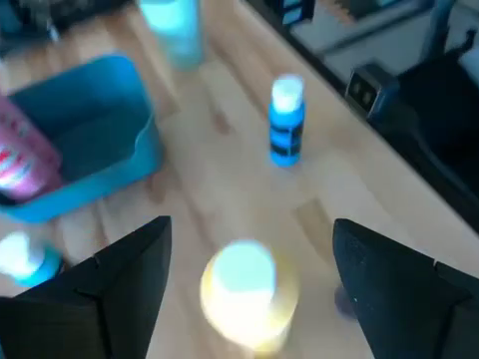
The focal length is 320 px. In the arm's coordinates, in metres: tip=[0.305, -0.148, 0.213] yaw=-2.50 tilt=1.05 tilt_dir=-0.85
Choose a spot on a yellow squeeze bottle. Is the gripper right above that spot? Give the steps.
Yellow squeeze bottle: at (246, 292)
Where the gripper would land: (260, 278)
Error right in the image ≈ -0.006 m
Error up in the image ≈ -0.005 m
Image right, in the arm's axes = (cos(yaw), sin(yaw)) = (cos(-2.50), sin(-2.50)) = (-0.801, -0.598)
Image up, in the arm's axes = (-sin(yaw), cos(yaw)) = (0.598, -0.801)
Move = error right × image right + error up × image up = -0.006 × (-0.801, -0.598) + (-0.005) × (0.598, -0.801) = (0.002, 0.008) m
Goal = tip + move = (0.305, -0.148) + (0.002, 0.008) = (0.307, -0.140) m
Distance to move = √(0.002² + 0.008²) = 0.008 m
Lined up (within 0.02 m)? 0.008 < 0.02, so yes
